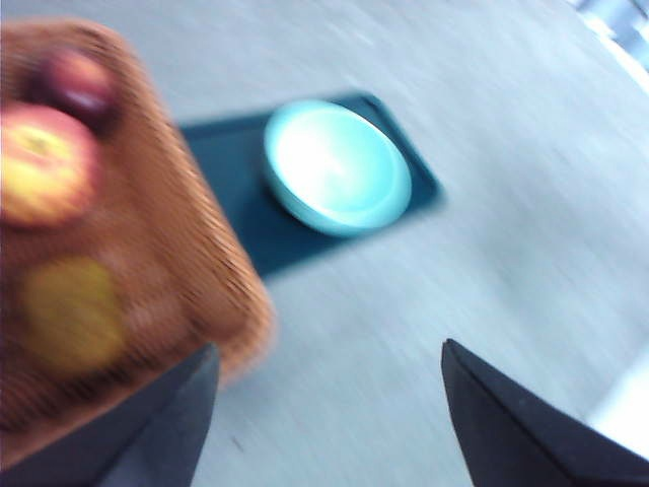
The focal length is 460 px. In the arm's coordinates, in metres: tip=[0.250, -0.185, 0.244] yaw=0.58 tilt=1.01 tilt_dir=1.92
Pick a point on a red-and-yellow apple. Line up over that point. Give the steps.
Red-and-yellow apple: pixel (51, 151)
Spot straight below the gripper: (217, 478)
Error right in the image: about -0.133 m
Error up in the image: about 0.155 m
Image right, in the arm's axes = (cos(yaw), sin(yaw)) = (cos(0.58), sin(0.58)) = (0.836, 0.548)
Image up, in the arm's axes = (-sin(yaw), cos(yaw)) = (-0.548, 0.836)
Move = error right * image right + error up * image up = -0.133 * (0.836, 0.548) + 0.155 * (-0.548, 0.836) = (-0.196, 0.057) m
Goal = tip + move = (0.250, -0.185) + (-0.196, 0.057) = (0.054, -0.128) m
Distance to move = sqrt((-0.196)^2 + 0.057^2) = 0.204 m
Lined up already (within 0.02 m)? 0.204 >= 0.02, so no
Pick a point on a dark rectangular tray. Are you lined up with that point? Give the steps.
Dark rectangular tray: pixel (226, 147)
Spot straight below the gripper: (217, 478)
Error right in the image: about -0.033 m
Error up in the image: about 0.265 m
Image right, in the arm's axes = (cos(yaw), sin(yaw)) = (cos(0.58), sin(0.58)) = (0.836, 0.548)
Image up, in the arm's axes = (-sin(yaw), cos(yaw)) = (-0.548, 0.836)
Move = error right * image right + error up * image up = -0.033 * (0.836, 0.548) + 0.265 * (-0.548, 0.836) = (-0.173, 0.203) m
Goal = tip + move = (0.250, -0.185) + (-0.173, 0.203) = (0.077, 0.018) m
Distance to move = sqrt((-0.173)^2 + 0.203^2) = 0.267 m
Lined up (within 0.02 m)? 0.267 >= 0.02, so no
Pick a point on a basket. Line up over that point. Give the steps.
Basket: pixel (156, 227)
Spot straight below the gripper: (217, 478)
Error right in the image: about -0.071 m
Error up in the image: about 0.156 m
Image right, in the arm's axes = (cos(yaw), sin(yaw)) = (cos(0.58), sin(0.58)) = (0.836, 0.548)
Image up, in the arm's axes = (-sin(yaw), cos(yaw)) = (-0.548, 0.836)
Move = error right * image right + error up * image up = -0.071 * (0.836, 0.548) + 0.156 * (-0.548, 0.836) = (-0.145, 0.092) m
Goal = tip + move = (0.250, -0.185) + (-0.145, 0.092) = (0.105, -0.093) m
Distance to move = sqrt((-0.145)^2 + 0.092^2) = 0.172 m
Lined up already (within 0.02 m)? 0.172 >= 0.02, so no
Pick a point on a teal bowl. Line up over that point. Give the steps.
Teal bowl: pixel (335, 169)
Spot straight below the gripper: (217, 478)
Error right in the image: about 0.070 m
Error up in the image: about 0.265 m
Image right, in the arm's axes = (cos(yaw), sin(yaw)) = (cos(0.58), sin(0.58)) = (0.836, 0.548)
Image up, in the arm's axes = (-sin(yaw), cos(yaw)) = (-0.548, 0.836)
Move = error right * image right + error up * image up = 0.070 * (0.836, 0.548) + 0.265 * (-0.548, 0.836) = (-0.087, 0.260) m
Goal = tip + move = (0.250, -0.185) + (-0.087, 0.260) = (0.163, 0.075) m
Distance to move = sqrt((-0.087)^2 + 0.260^2) = 0.274 m
Lined up already (within 0.02 m)? 0.274 >= 0.02, so no
